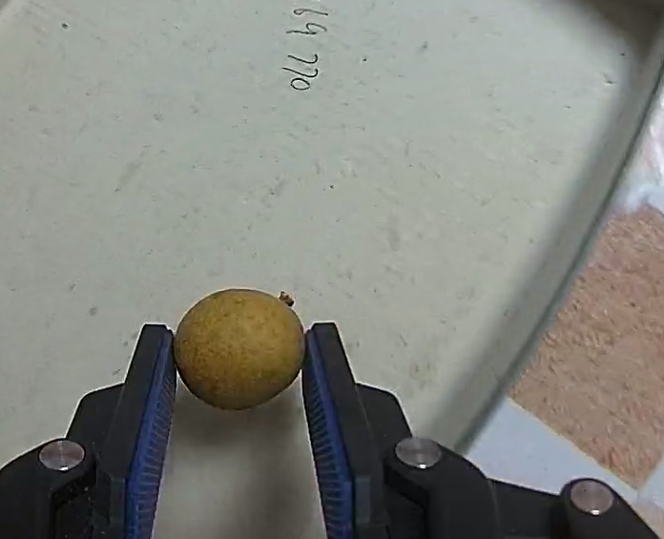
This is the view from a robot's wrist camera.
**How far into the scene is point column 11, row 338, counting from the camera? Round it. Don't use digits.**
sixteen centimetres

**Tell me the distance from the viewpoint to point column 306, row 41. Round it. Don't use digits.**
sixteen centimetres

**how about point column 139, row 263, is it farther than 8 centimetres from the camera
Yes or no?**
yes

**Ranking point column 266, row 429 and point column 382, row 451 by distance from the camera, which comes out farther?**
point column 266, row 429

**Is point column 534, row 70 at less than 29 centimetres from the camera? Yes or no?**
yes

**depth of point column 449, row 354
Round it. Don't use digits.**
fifteen centimetres

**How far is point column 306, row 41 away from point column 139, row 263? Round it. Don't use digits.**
eight centimetres

